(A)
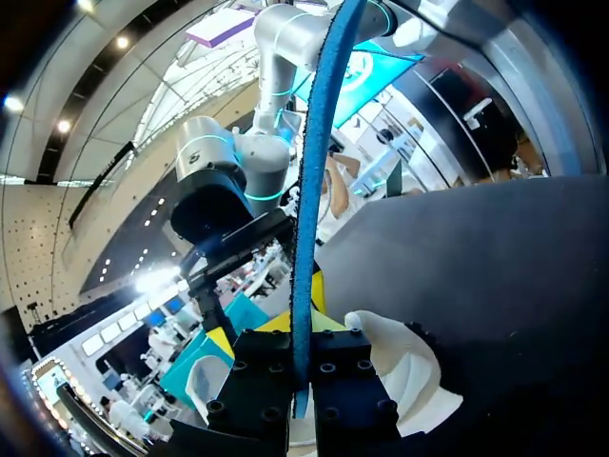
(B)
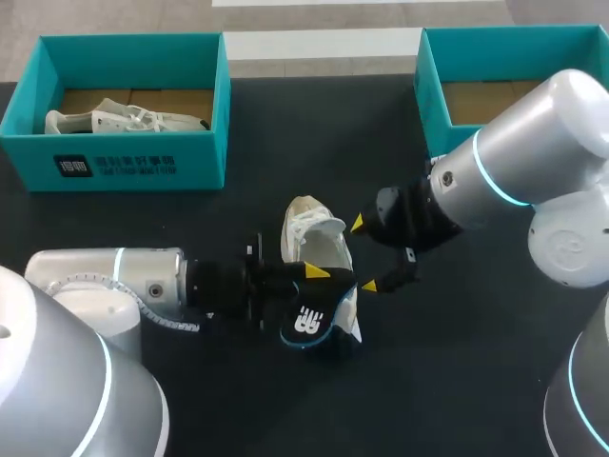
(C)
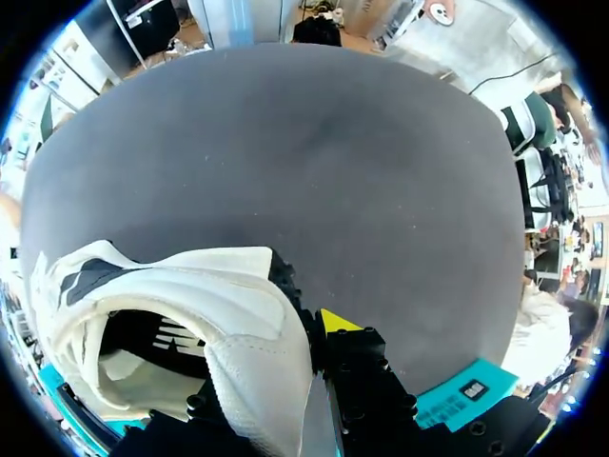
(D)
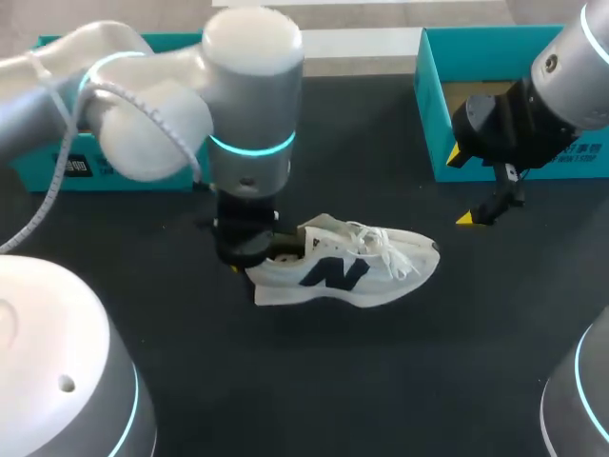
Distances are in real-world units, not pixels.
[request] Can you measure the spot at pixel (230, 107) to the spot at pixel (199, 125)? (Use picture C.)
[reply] About 47 millimeters, straight-line.
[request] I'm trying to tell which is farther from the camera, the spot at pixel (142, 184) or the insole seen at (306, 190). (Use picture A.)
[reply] It's the spot at pixel (142, 184).
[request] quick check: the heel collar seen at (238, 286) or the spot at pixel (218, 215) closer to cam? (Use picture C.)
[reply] I'd say the heel collar seen at (238, 286).
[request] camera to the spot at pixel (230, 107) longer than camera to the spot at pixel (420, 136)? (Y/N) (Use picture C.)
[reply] N.
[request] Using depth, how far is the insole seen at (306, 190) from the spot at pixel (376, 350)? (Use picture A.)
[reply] Approximately 95 millimeters.
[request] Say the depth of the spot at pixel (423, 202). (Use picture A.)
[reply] Around 443 millimeters.
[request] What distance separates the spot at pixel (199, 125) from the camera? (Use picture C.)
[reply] 210 millimeters, roughly.
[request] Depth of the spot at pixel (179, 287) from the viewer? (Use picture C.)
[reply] Close to 72 millimeters.
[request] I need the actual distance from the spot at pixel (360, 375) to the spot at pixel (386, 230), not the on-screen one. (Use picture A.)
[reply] Just about 491 millimeters.
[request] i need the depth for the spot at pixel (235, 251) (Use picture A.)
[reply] Roughly 198 millimeters.
